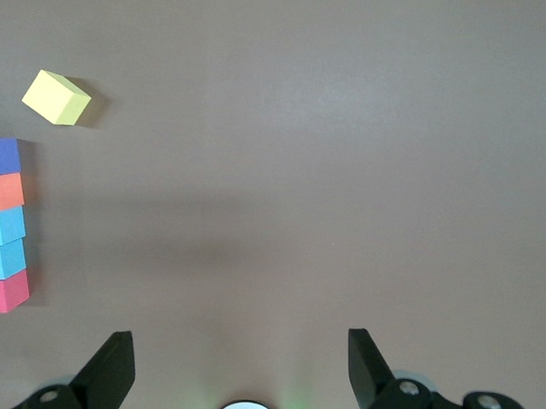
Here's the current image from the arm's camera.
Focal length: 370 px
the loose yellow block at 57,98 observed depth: 22.1 in.
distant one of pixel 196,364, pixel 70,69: Pixel 196,364.
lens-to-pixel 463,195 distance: 26.0 in.
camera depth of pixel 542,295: 27.4 in.
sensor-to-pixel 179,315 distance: 27.4 in.
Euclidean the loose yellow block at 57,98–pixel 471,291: 31.5 in.
